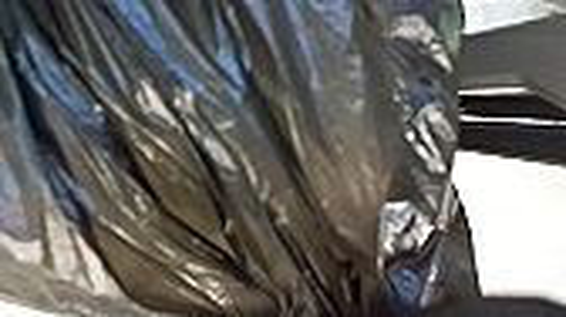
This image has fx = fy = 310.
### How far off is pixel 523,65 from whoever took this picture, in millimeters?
I'd say 170 millimeters.

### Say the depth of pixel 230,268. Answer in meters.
Roughly 0.136 meters from the viewpoint.

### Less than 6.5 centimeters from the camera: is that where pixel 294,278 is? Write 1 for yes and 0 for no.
0

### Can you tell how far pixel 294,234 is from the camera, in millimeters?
It's 132 millimeters away.

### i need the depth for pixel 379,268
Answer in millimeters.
Roughly 129 millimeters.

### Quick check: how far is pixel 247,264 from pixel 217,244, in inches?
approx 0.6 inches

